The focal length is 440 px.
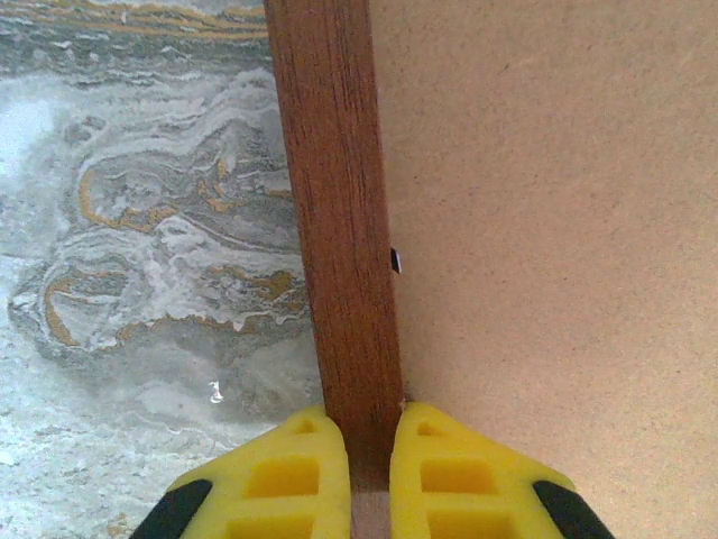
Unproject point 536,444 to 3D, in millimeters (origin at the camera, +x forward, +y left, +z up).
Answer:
(106, -42, -42)

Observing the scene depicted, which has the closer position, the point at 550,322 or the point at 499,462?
the point at 499,462

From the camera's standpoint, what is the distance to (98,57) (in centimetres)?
7.5

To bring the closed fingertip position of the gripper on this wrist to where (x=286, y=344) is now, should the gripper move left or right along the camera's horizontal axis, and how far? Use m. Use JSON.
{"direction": "left", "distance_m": 0.018}

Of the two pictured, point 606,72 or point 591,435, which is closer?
point 606,72

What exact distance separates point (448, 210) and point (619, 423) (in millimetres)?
69

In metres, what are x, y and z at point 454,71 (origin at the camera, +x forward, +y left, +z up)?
(0.080, -0.016, 0.036)

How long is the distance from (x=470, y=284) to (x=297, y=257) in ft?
0.119

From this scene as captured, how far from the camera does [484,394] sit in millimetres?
101

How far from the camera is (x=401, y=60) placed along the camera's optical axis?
0.258 ft

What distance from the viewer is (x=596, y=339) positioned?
9.8cm

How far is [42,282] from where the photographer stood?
0.283 ft

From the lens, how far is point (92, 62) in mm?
75

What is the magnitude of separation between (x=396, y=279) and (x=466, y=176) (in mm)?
24

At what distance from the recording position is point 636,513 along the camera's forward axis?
11.4 cm

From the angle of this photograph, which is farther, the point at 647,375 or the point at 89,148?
the point at 647,375

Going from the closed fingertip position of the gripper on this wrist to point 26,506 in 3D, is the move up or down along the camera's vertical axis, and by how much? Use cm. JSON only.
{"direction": "down", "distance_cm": 2.0}

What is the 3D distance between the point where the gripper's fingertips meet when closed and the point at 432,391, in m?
0.017

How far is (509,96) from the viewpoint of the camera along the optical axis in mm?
81

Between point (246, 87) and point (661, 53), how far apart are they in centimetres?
7.7

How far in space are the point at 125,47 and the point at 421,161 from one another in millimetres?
56

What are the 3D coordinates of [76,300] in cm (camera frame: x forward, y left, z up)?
(8.8, 5.8, -0.6)

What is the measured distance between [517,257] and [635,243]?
2.5 centimetres

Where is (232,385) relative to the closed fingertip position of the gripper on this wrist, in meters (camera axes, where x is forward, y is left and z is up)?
(0.004, 0.030, 0.010)

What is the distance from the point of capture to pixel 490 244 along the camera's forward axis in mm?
90
